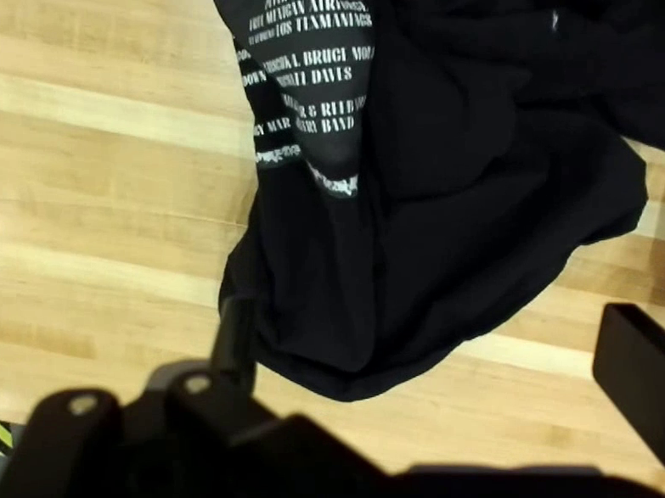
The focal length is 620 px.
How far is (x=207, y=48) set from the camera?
40.4 cm

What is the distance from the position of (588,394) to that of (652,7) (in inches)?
12.09

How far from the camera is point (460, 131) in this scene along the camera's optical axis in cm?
33.7

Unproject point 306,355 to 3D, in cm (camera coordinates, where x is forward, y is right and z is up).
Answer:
(40.7, -1.7, -7.0)

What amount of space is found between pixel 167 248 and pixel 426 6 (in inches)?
10.01

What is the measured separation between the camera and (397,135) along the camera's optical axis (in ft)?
1.120

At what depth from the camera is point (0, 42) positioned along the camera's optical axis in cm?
41.2

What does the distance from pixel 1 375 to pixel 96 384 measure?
0.085 m

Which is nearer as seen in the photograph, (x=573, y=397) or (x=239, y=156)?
(x=239, y=156)

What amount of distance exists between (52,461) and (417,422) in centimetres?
46.6

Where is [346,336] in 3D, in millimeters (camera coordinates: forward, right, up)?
(391, 9, -55)

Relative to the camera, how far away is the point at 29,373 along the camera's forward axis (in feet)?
1.744

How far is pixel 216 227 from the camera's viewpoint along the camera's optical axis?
1.510 feet

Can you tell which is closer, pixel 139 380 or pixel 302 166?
pixel 302 166

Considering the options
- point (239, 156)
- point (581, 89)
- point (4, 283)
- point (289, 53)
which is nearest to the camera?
point (289, 53)

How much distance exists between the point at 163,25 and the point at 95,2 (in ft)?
0.147

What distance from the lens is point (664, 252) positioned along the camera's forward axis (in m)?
0.444

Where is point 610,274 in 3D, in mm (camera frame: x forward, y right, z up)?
(455, 200, -18)

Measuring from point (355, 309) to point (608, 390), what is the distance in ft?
0.756

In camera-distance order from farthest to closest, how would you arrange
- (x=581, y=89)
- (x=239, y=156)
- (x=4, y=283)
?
(x=4, y=283) > (x=239, y=156) > (x=581, y=89)

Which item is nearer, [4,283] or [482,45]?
[482,45]

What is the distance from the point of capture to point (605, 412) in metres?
0.511

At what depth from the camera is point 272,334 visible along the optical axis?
410 mm
